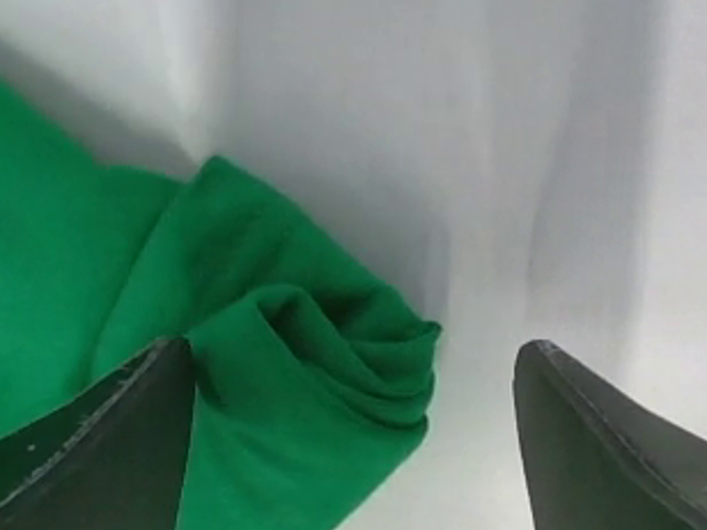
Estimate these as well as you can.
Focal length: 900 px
The photo places the spot at pixel (196, 501) at a depth of 16.8 cm.
The spot at pixel (636, 159) sits 14.4 cm from the camera.
Between the spot at pixel (143, 214) and the spot at pixel (35, 432), the one that lies farther from the camera is the spot at pixel (143, 214).
